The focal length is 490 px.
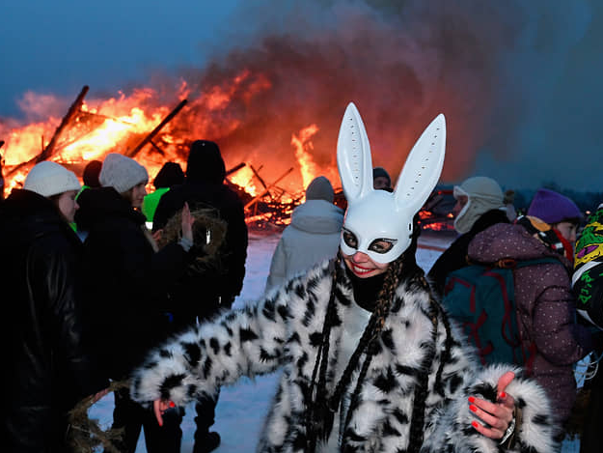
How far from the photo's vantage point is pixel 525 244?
2.77 m

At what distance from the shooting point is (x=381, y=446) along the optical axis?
178 cm

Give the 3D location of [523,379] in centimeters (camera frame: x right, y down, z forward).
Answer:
(72, 50, 163)

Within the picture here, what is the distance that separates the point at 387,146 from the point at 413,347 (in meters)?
20.5

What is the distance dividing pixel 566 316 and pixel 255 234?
14319 mm

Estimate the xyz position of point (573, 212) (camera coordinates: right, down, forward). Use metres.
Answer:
(1.91, -0.09, 3.57)

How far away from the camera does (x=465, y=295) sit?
2847 millimetres

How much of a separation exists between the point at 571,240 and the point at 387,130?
18300 mm

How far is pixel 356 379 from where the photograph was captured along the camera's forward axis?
190 centimetres

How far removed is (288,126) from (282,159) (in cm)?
142

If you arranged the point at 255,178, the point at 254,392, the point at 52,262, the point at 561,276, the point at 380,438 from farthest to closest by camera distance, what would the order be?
the point at 255,178 > the point at 254,392 > the point at 561,276 > the point at 52,262 > the point at 380,438

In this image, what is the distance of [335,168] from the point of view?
69.4 ft

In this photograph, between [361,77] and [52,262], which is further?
[361,77]

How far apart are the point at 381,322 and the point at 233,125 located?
1836 centimetres

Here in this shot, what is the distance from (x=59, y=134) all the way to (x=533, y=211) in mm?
11775

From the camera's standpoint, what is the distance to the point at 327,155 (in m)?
20.8

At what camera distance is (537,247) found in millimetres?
2767

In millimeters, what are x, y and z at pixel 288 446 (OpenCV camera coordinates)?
(-49, 855, 1902)

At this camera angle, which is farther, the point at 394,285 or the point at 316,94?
the point at 316,94

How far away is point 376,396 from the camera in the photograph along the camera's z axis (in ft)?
5.97

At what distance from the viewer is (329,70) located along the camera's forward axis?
21.0 meters

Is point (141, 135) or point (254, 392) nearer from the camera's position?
point (254, 392)

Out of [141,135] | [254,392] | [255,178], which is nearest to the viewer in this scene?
[254,392]
